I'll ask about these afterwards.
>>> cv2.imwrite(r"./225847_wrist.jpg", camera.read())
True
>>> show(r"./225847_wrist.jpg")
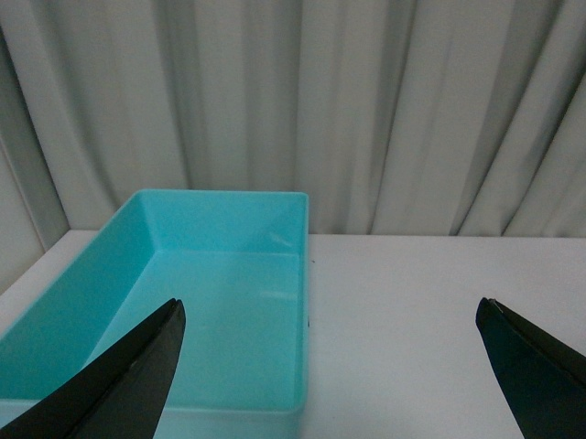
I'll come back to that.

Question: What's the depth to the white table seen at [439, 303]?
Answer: About 47.8 cm

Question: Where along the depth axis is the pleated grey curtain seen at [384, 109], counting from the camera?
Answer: About 49.8 cm

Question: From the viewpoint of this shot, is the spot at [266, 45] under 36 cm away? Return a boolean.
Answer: False

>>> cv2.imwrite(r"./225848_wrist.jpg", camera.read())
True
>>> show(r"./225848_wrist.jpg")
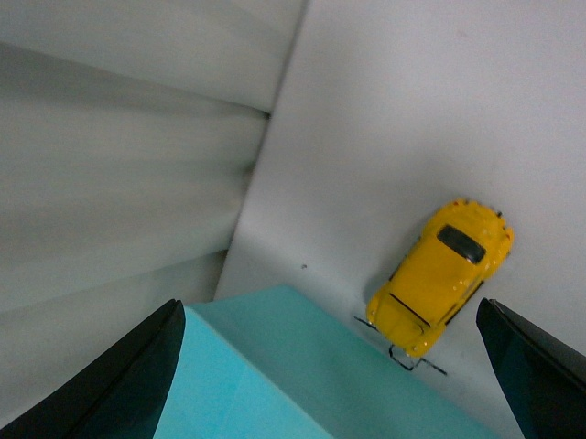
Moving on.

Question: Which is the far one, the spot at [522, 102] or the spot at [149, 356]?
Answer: The spot at [522, 102]

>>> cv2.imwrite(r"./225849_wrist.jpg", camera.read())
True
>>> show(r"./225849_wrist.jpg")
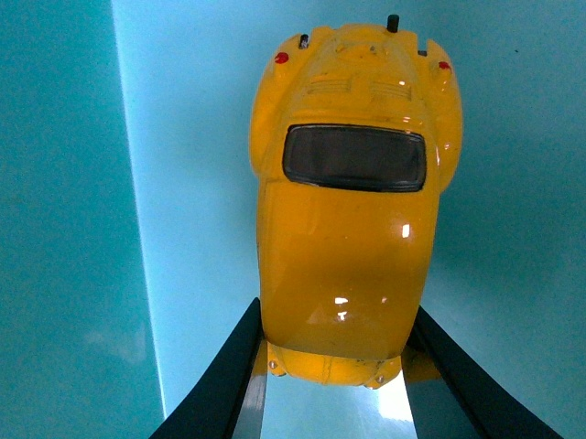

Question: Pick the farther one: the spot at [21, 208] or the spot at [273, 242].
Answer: The spot at [21, 208]

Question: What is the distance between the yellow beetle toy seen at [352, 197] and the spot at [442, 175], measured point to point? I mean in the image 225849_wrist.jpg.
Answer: About 2.3 cm

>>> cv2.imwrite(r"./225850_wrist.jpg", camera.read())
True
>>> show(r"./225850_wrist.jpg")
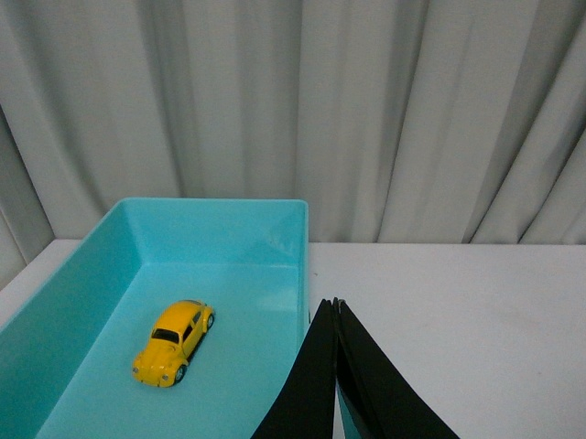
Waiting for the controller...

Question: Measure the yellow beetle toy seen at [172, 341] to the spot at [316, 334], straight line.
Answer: About 31.1 cm

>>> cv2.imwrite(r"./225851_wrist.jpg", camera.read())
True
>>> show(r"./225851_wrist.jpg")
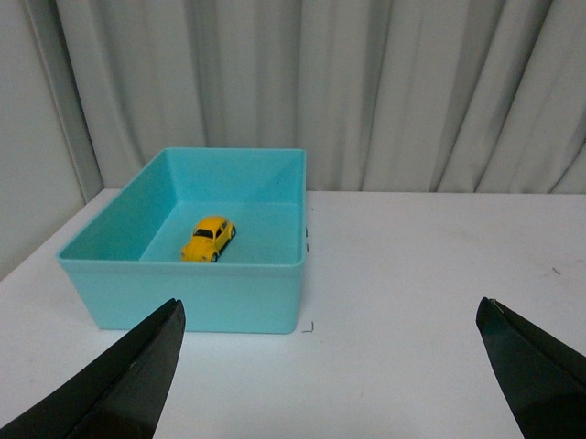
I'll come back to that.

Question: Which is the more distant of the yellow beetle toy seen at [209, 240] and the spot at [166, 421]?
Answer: The yellow beetle toy seen at [209, 240]

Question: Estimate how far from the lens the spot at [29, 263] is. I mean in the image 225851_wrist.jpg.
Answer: About 53.3 cm

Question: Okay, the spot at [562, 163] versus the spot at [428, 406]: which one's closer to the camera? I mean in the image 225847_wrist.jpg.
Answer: The spot at [428, 406]

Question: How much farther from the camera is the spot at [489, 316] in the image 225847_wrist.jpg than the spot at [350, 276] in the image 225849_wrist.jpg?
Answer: 2.6 cm

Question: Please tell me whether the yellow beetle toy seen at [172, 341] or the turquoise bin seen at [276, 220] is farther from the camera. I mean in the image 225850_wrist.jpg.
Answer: The turquoise bin

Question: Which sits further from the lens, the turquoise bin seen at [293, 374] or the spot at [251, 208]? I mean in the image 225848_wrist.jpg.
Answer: The spot at [251, 208]

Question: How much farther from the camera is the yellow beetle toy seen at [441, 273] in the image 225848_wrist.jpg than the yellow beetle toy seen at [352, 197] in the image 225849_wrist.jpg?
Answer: 13.4 cm

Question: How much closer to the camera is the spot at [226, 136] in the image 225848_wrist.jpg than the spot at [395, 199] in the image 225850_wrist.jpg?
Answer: 24.5 cm

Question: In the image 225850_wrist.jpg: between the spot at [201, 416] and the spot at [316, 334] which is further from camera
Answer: The spot at [201, 416]

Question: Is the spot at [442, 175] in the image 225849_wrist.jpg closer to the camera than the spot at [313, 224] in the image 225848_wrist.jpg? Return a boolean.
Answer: True

